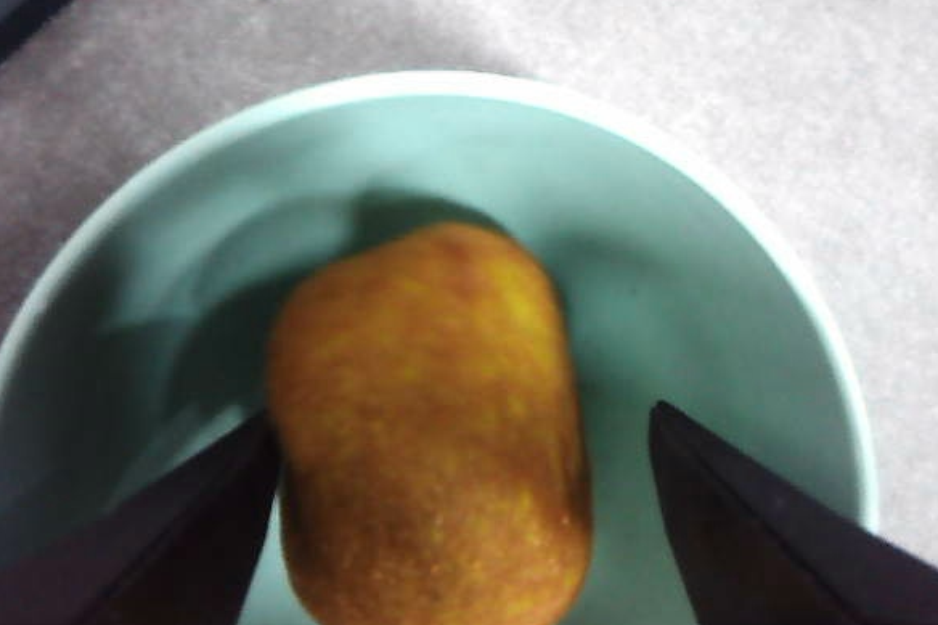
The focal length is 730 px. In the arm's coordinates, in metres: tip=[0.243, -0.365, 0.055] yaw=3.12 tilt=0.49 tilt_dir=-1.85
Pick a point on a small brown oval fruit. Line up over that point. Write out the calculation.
Small brown oval fruit: at (436, 506)
Going straight down, the gripper lands at: (474, 426)
Gap right in the picture: about -0.008 m
Gap up in the picture: about -0.008 m
Picture right, in the arm's axes = (cos(yaw), sin(yaw)) = (cos(3.12), sin(3.12)) = (-1.000, 0.022)
Picture up, in the arm's axes = (-sin(yaw), cos(yaw)) = (-0.022, -1.000)
Move = gap right * picture right + gap up * picture up = -0.008 * (-1.000, 0.022) + (-0.008) * (-0.022, -1.000) = (0.008, 0.008) m
Goal = tip + move = (0.243, -0.365) + (0.008, 0.008) = (0.251, -0.357) m
Length of the move = sqrt(0.008^2 + 0.008^2) = 0.011 m
Lined up already (within 0.02 m)? 0.011 < 0.02, so yes
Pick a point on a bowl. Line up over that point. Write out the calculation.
Bowl: at (129, 362)
Going straight down, the gripper lands at: (474, 426)
Gap right in the picture: about -0.055 m
Gap up in the picture: about 0.012 m
Picture right, in the arm's axes = (cos(yaw), sin(yaw)) = (cos(3.12), sin(3.12)) = (-1.000, 0.022)
Picture up, in the arm's axes = (-sin(yaw), cos(yaw)) = (-0.022, -1.000)
Move = gap right * picture right + gap up * picture up = -0.055 * (-1.000, 0.022) + 0.012 * (-0.022, -1.000) = (0.055, -0.013) m
Goal = tip + move = (0.243, -0.365) + (0.055, -0.013) = (0.298, -0.378) m
Length of the move = sqrt(0.055^2 + (-0.013)^2) = 0.057 m
Lined up already (within 0.02 m)? 0.057 >= 0.02, so no
